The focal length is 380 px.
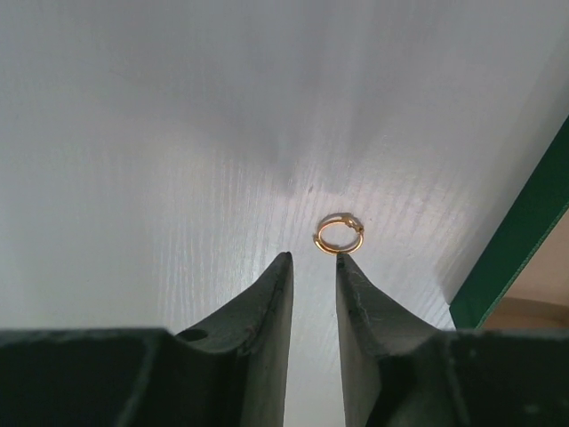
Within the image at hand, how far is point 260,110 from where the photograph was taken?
14.0cm

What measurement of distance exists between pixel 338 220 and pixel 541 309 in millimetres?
128

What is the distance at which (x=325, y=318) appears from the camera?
0.213m

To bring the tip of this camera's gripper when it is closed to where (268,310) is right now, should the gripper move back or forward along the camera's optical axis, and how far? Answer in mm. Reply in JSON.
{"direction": "back", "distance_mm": 59}

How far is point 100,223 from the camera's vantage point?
178 mm

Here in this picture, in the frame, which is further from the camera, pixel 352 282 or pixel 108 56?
pixel 108 56

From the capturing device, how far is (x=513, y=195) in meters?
0.157

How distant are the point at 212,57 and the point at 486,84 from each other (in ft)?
0.313

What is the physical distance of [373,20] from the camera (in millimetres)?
119

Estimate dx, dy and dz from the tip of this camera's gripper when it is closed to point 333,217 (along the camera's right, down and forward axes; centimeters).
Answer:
(1.1, -1.7, 2.0)

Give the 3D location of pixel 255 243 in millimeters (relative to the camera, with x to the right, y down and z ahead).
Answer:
(-13, 14, 180)

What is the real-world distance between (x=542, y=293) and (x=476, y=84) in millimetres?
125

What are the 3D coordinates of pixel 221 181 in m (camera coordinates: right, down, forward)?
(-0.025, -0.013, 0.160)

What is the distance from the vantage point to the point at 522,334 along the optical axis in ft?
0.103

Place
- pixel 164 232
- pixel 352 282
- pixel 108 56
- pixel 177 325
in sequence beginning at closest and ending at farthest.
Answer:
pixel 352 282 < pixel 108 56 < pixel 164 232 < pixel 177 325

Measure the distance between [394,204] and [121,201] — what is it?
0.117 metres

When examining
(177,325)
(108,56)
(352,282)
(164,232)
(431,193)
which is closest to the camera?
(352,282)

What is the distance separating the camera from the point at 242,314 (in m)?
0.087

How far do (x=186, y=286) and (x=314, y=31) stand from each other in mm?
138

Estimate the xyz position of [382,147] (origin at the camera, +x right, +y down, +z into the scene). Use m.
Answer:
(0.038, -0.026, 0.146)

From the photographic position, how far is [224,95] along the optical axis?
138 mm

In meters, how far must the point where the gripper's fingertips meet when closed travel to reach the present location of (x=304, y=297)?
0.060

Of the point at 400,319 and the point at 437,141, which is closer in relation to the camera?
the point at 400,319

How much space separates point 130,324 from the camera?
0.224 meters

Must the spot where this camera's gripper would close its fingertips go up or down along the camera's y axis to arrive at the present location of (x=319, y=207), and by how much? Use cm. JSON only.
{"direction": "up", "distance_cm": 2.1}

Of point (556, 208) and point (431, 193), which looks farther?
point (431, 193)

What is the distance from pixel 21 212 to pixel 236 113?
4.28 inches
